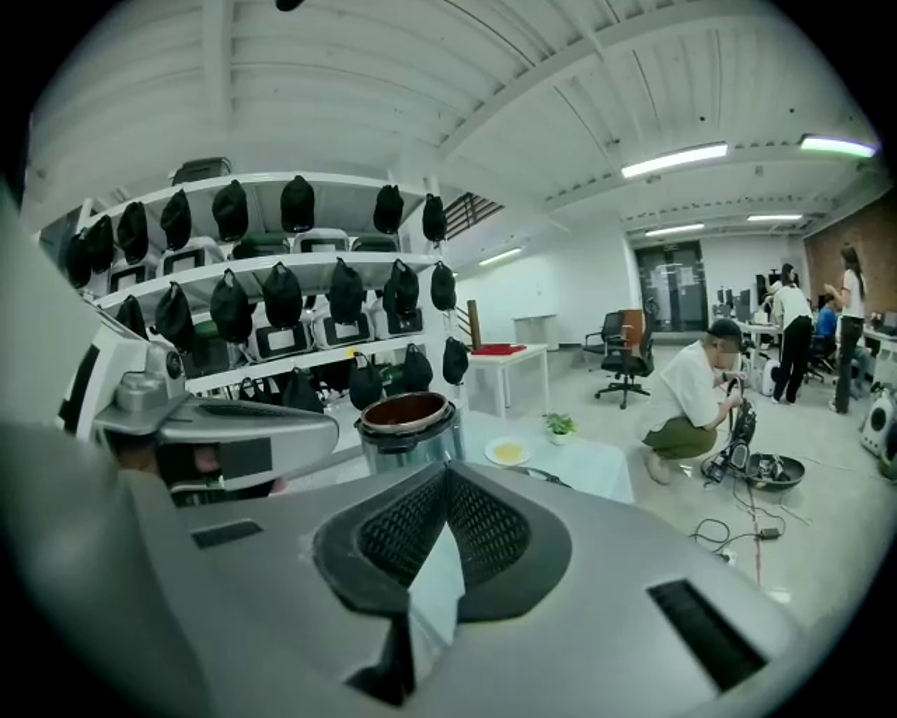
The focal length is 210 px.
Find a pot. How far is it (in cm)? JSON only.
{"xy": [407, 429], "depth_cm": 41.6}
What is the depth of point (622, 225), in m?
3.004
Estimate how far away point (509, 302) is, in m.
4.930
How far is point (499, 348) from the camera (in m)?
1.951
